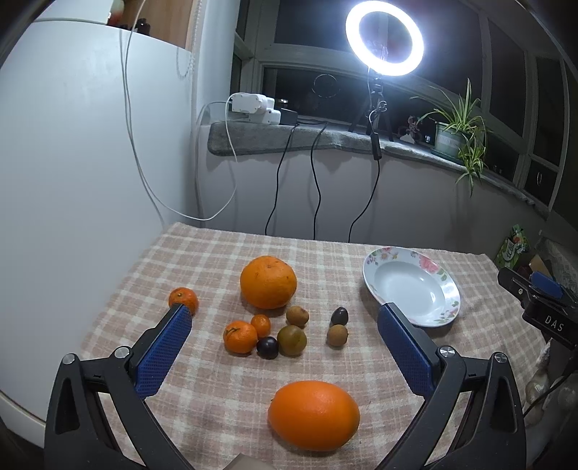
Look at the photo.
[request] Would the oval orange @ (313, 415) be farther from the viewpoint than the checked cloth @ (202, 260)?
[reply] No
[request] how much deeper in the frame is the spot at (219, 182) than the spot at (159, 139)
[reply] 21.3 centimetres
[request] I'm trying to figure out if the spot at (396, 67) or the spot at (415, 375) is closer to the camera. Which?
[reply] The spot at (415, 375)
